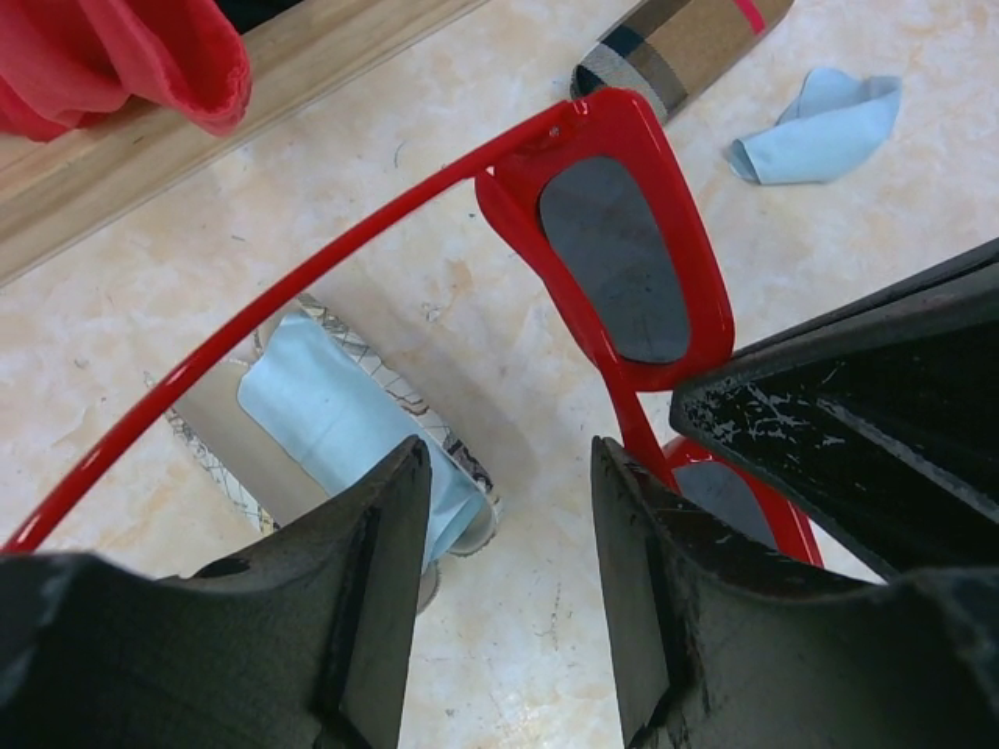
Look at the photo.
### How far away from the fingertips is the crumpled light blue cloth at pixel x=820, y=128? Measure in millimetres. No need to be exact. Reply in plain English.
Distance from the claw tips to the crumpled light blue cloth at pixel x=820, y=128 is estimated at 301 millimetres.

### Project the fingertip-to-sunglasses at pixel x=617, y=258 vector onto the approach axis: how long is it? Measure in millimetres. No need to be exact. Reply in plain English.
Measured along the approach axis, the fingertips are short of the sunglasses at pixel x=617, y=258 by 24 millimetres.

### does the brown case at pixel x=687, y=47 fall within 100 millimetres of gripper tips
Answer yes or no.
No

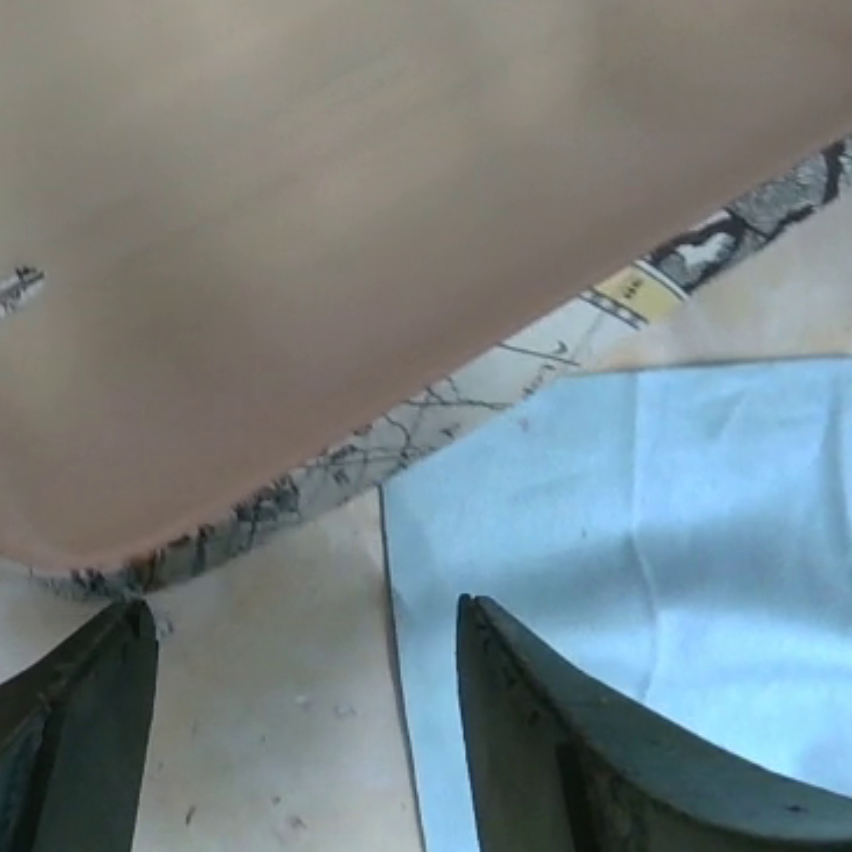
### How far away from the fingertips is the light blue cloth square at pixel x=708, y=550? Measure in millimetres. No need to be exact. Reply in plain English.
Distance from the claw tips to the light blue cloth square at pixel x=708, y=550 is estimated at 88 millimetres.

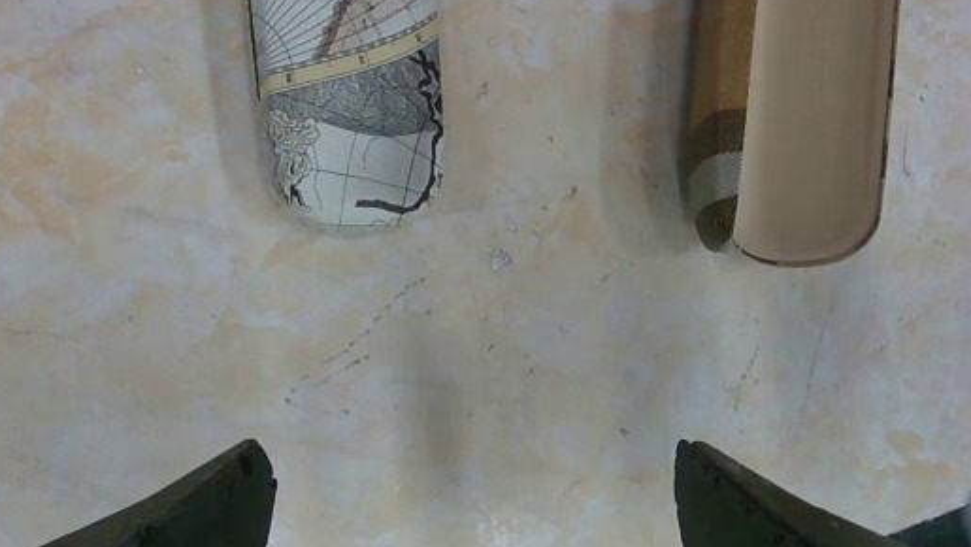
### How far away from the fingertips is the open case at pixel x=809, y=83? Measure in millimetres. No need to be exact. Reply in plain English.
Distance from the claw tips to the open case at pixel x=809, y=83 is estimated at 245 millimetres.

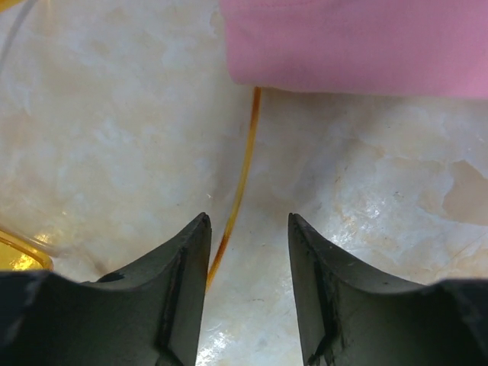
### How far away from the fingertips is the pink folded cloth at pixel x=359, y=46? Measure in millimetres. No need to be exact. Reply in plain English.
Distance from the claw tips to the pink folded cloth at pixel x=359, y=46 is estimated at 91 millimetres.

